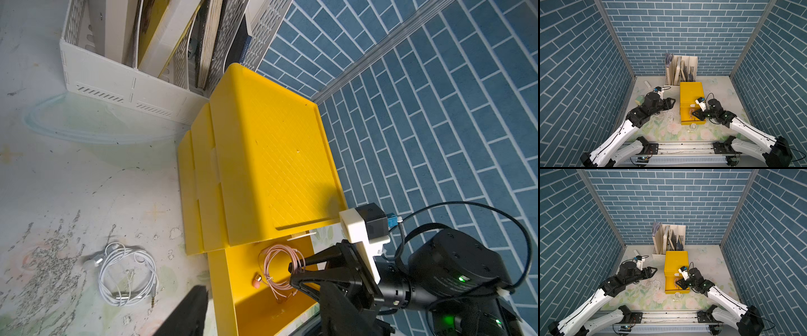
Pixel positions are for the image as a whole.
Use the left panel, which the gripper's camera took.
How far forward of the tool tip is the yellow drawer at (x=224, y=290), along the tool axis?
98mm
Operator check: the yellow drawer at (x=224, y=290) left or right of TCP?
left
